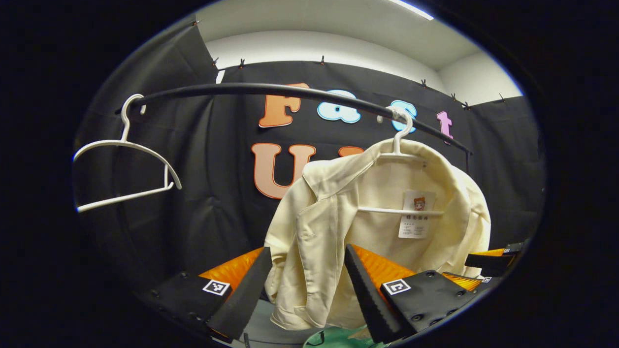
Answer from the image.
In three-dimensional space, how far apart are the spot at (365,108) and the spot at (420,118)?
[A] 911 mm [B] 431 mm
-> [A] 911 mm
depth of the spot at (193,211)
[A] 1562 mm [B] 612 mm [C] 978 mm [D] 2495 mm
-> [B] 612 mm
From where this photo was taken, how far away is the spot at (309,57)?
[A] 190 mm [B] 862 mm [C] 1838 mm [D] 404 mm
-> [B] 862 mm
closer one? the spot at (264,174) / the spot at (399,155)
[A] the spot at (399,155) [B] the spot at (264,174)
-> [A] the spot at (399,155)
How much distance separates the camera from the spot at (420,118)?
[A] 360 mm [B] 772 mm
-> [B] 772 mm
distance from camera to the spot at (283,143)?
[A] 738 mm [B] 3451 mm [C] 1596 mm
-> [A] 738 mm
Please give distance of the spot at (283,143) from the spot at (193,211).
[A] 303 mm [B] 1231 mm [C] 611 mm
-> [C] 611 mm
